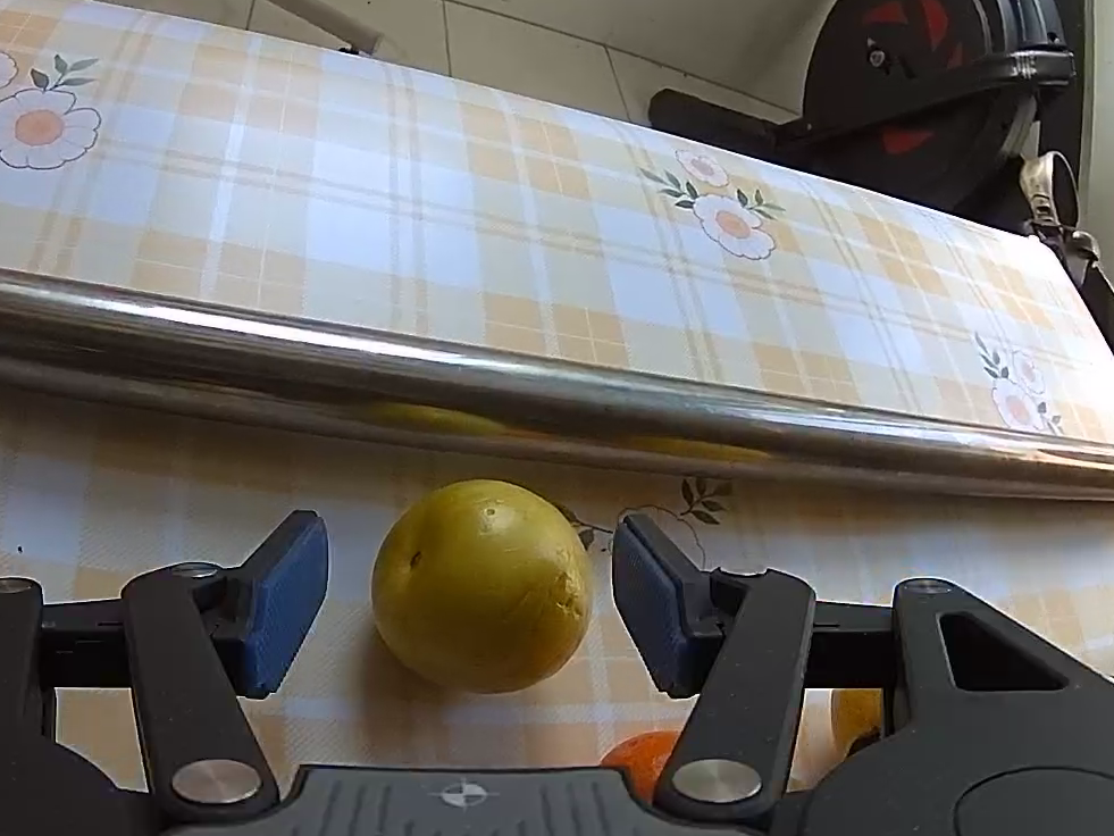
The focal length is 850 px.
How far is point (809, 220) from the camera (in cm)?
36.6
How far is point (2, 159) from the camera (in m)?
0.23
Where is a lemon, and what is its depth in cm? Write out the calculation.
Position in the image: (478, 585)
Opposite edges: (370, 586), (589, 586)
Span in the image = 589 - 370 = 219 px
Actual span ≈ 4.5 cm
Depth = focal length · actual span / span in the image = 850 · 4.5 / 219 = 17.5 cm
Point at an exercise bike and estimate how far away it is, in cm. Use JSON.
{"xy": [951, 67], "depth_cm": 96.6}
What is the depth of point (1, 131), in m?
0.23
